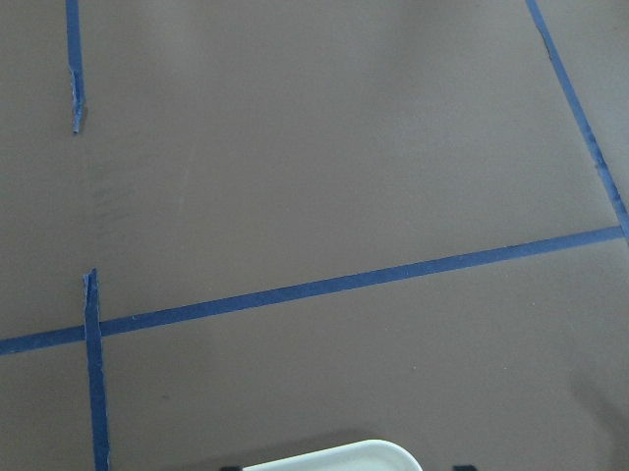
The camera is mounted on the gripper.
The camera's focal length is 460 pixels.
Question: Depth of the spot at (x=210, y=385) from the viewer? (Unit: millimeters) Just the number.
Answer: 297

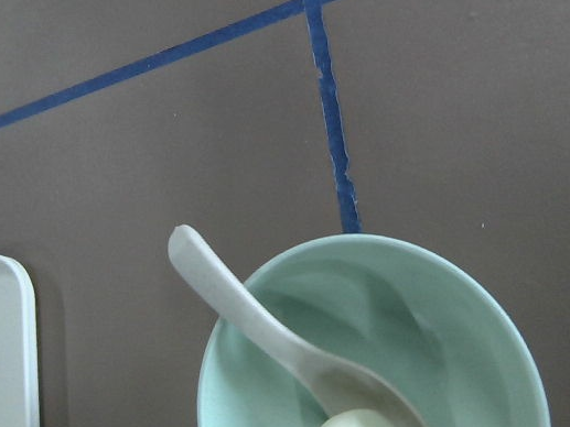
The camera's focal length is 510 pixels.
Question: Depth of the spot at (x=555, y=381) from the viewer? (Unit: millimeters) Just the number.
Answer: 217

